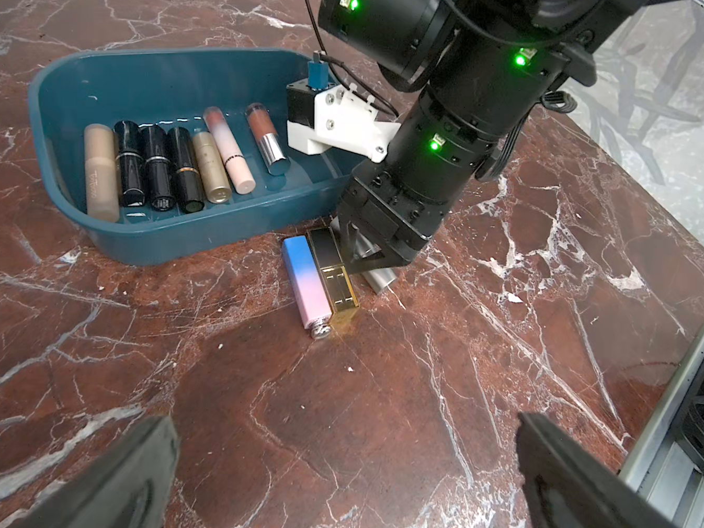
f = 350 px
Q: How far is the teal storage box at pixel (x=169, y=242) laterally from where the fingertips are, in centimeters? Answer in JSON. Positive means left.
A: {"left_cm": 11.7}
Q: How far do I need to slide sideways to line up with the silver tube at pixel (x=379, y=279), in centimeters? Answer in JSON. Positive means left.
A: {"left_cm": -3.2}
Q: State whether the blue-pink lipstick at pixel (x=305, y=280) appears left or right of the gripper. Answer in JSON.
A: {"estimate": "left"}
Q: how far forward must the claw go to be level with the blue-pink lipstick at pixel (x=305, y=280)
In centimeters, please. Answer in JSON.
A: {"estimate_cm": 17.1}
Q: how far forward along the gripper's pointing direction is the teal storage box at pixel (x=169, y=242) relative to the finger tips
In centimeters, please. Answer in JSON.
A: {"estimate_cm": 14.8}
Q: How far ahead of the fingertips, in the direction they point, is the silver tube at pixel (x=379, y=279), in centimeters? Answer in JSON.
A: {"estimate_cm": 19.3}
